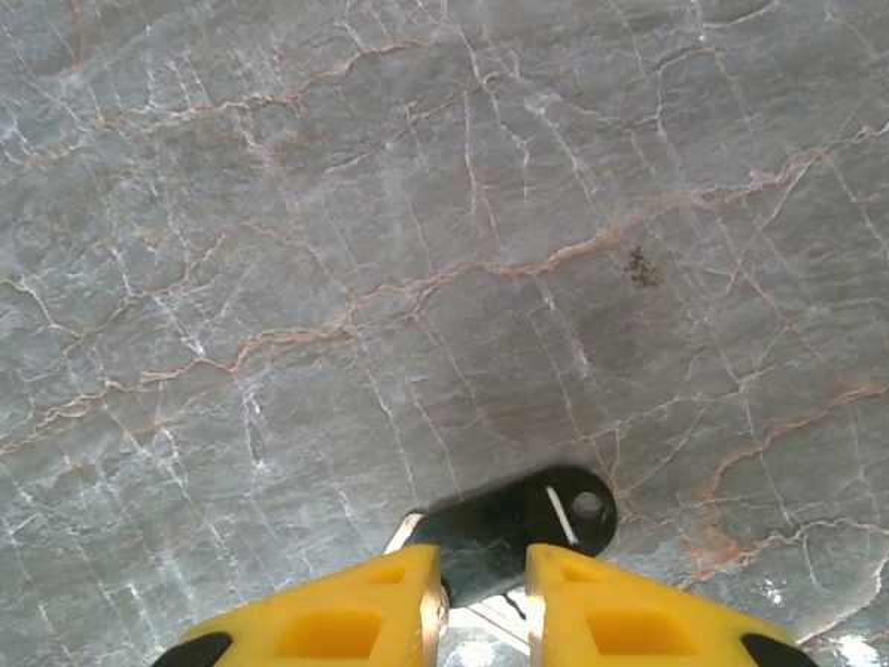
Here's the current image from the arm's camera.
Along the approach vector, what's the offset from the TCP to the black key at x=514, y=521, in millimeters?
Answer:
roughly 29 millimeters
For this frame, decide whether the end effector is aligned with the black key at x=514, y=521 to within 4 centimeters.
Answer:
yes
